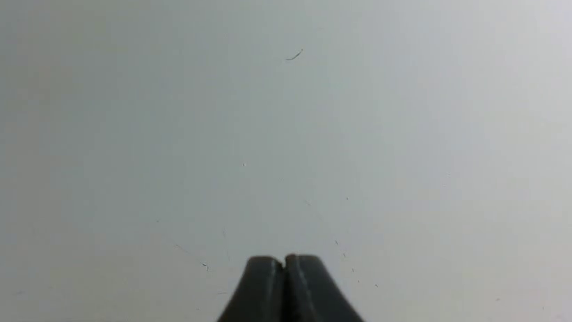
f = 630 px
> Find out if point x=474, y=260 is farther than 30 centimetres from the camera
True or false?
True
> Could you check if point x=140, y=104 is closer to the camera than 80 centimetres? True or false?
True
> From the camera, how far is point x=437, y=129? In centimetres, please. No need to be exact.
Around 56 centimetres
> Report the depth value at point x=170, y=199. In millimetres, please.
Around 538 millimetres
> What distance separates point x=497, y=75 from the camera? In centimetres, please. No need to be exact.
Around 55 centimetres
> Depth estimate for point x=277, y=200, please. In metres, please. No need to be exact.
Around 0.55 metres
